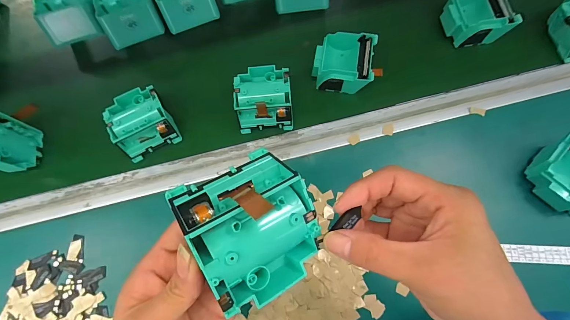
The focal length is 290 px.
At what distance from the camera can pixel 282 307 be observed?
0.33 metres

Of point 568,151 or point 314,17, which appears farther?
point 314,17

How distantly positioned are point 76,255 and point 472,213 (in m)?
0.42

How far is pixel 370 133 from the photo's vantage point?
0.39 m

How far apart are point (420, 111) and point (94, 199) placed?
447 mm

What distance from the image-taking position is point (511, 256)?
344 mm

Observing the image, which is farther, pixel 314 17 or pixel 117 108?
pixel 314 17

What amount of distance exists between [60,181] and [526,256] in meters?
0.62

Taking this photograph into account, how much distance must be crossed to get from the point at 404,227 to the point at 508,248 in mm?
235

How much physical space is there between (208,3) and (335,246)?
40.4 centimetres

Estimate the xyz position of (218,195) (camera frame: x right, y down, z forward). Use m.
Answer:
(-0.040, 0.021, 0.176)

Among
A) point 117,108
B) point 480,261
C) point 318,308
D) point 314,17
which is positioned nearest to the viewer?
point 480,261

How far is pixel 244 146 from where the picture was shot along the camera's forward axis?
0.40m

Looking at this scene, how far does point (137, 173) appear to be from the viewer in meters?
0.39

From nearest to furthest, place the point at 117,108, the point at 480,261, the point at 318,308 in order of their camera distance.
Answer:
the point at 480,261 → the point at 318,308 → the point at 117,108

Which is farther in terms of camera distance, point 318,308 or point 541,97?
point 541,97

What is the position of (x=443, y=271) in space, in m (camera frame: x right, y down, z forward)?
(0.083, 0.058, 0.153)

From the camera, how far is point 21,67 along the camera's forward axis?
458 mm

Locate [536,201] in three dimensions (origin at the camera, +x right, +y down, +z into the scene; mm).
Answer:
(314, 52, 366)

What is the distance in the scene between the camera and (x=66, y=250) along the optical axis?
36.6cm

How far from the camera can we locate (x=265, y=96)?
0.38m

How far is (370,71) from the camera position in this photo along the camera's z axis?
38.2cm

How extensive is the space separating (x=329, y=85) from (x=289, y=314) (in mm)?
293
